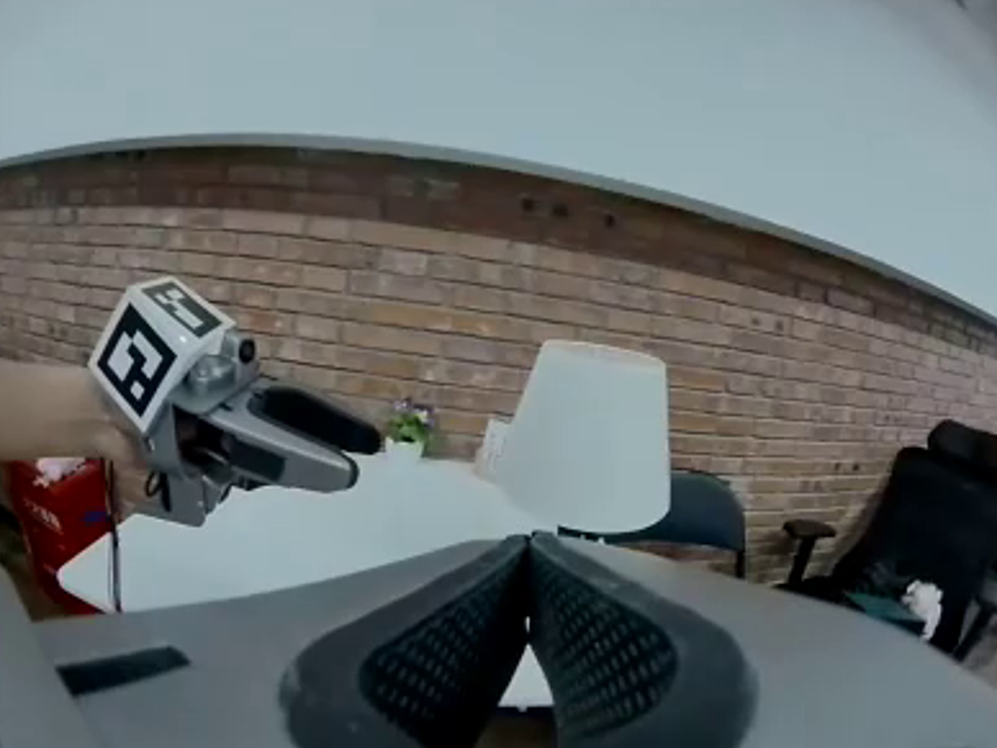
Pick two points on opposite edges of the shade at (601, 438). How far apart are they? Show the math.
True size: about 17.5 cm
Endpoints: (507, 438), (666, 438)
Size in the image = 666 - 507 = 159 px
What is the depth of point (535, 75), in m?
0.684
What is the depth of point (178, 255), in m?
0.756
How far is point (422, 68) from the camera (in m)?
0.656
